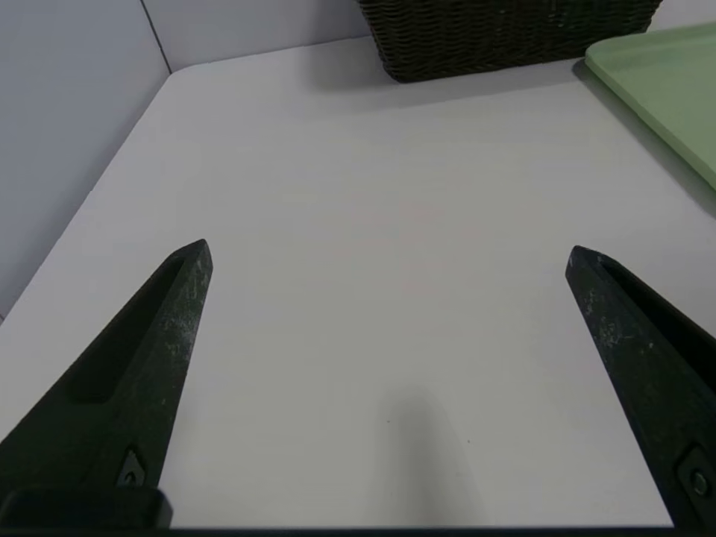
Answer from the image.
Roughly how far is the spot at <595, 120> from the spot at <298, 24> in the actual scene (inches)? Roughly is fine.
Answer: around 15 inches
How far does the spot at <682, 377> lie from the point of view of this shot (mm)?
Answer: around 80 millimeters
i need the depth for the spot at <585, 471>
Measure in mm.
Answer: around 178 millimeters
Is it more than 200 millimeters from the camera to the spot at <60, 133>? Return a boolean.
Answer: true
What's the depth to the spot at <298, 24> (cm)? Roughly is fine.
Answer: around 57 centimeters
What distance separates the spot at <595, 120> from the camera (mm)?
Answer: around 359 millimeters
